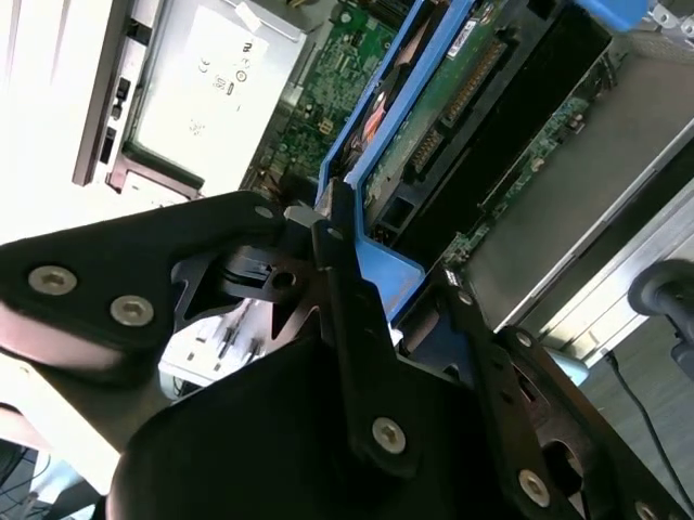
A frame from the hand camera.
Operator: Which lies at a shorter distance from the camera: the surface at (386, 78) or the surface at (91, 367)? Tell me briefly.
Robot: The surface at (91, 367), by the look of it.
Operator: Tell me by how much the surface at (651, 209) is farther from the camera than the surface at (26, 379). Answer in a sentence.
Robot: My estimate is 22.4 cm.
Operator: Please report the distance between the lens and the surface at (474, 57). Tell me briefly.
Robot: Roughly 11.5 cm from the viewpoint.
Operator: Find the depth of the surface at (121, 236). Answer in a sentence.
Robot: It's roughly 8.0 cm from the lens.
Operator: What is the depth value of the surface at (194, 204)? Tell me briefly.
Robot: About 9.9 cm.
